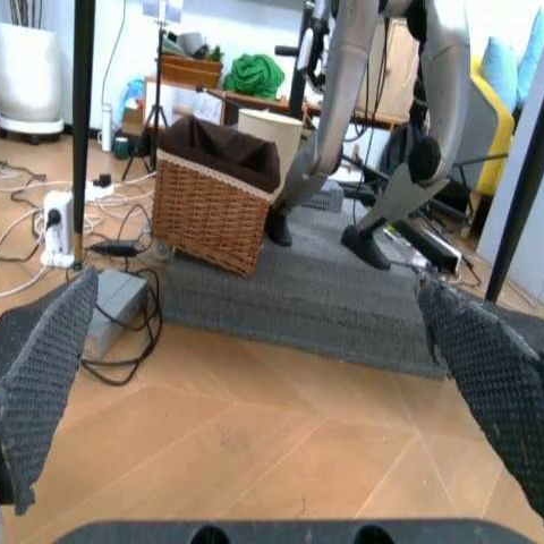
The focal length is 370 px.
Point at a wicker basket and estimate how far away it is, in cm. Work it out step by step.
Pixel: (211, 214)
Opposite edges: (155, 195), (261, 235)
Apparent span = √((261 − 155)² + (235 − 195)²) = 113 px
Actual span ≈ 28.6 cm
Distance = focal length × actual span ÷ apparent span = 370 × 28.6 ÷ 113 = 93.6 cm
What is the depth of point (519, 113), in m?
2.12
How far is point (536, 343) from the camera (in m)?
0.08
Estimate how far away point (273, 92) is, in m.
2.20
